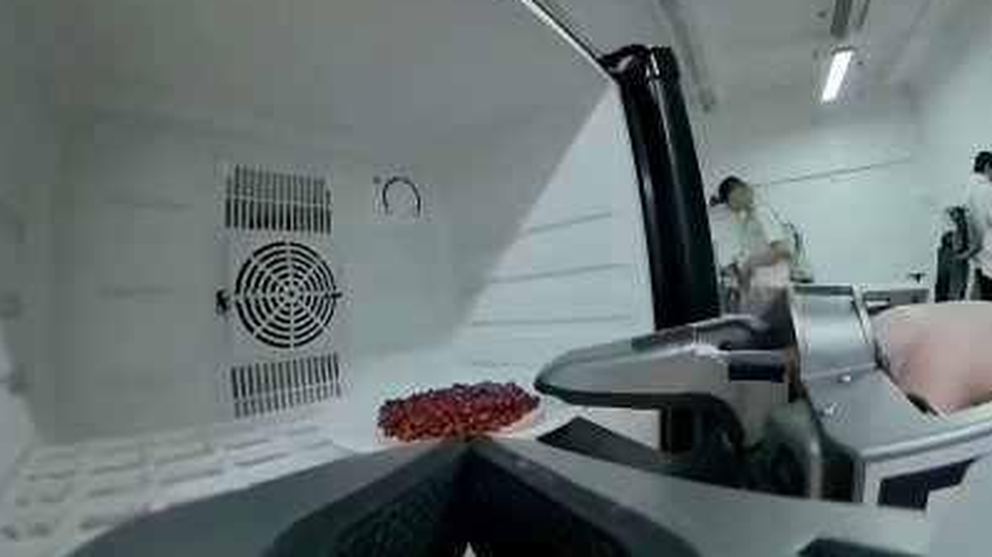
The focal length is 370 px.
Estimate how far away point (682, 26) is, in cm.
272.9
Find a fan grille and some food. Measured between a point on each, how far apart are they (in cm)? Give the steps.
Fan grille: at (284, 292), depth ≈ 26.6 cm
Food: at (456, 411), depth ≈ 18.0 cm
Difference in the image plane ≈ 13.8 cm
Depth difference = 26.6 - 18.0 = 8.6 cm
Total distance = sqrt(difference in the image plane^2 + depth difference^2) = sqrt(13.8^2 + 8.6^2) = 16.3 cm
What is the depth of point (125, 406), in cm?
18.1
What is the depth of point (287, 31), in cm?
17.3
